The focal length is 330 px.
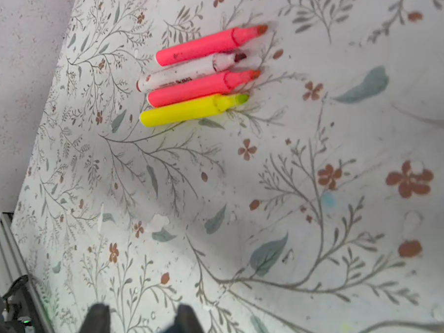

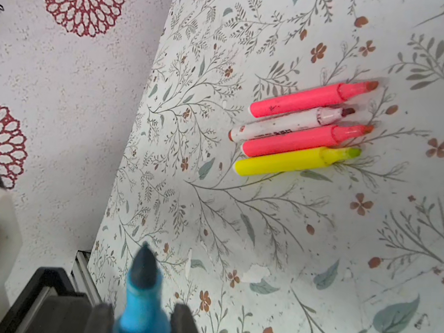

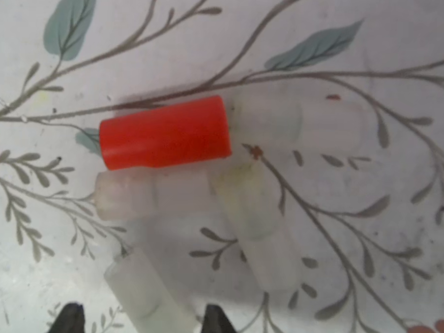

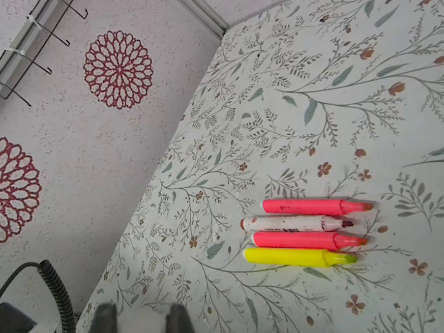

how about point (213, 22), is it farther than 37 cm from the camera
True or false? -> true
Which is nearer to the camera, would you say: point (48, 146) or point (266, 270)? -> point (266, 270)
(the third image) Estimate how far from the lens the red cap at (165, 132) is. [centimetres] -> approximately 9.5 cm
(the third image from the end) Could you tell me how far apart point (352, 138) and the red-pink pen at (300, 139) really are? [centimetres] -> approximately 3.9 cm
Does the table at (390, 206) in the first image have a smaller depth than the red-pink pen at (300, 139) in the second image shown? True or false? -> true
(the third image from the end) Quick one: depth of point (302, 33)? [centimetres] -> approximately 34.5 cm
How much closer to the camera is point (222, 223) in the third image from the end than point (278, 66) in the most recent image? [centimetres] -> 20.1 cm
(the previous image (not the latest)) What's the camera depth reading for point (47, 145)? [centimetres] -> approximately 10.6 cm
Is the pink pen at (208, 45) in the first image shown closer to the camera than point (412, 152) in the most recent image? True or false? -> true
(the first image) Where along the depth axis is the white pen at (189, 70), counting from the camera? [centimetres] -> approximately 27.3 cm
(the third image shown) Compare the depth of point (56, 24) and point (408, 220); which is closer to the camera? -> point (56, 24)
